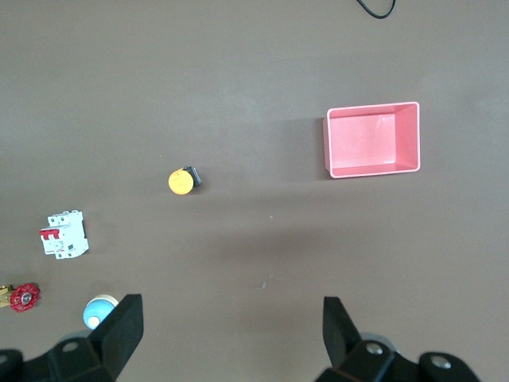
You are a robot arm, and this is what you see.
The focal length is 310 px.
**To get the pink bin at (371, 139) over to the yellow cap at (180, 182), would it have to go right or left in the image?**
left

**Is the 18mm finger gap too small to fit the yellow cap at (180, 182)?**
yes

